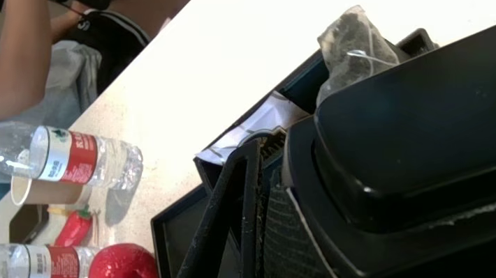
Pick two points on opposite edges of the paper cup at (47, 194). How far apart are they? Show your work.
Actual size ≈ 9.8 cm
Opposite edges: (10, 190), (80, 198)
Apparent size = √((80 - 10)² + (198 - 190)²) = 70 px
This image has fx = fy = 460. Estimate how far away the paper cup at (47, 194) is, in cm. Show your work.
Depth = focal length · actual size / apparent size = 460 · 9.8 / 70 = 64.4 cm
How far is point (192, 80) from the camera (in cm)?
52.9
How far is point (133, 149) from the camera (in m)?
0.59
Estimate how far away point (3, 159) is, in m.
0.50
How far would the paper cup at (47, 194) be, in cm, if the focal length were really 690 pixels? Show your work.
Depth = focal length · actual size / apparent size = 690 · 9.8 / 70 = 96.6 cm
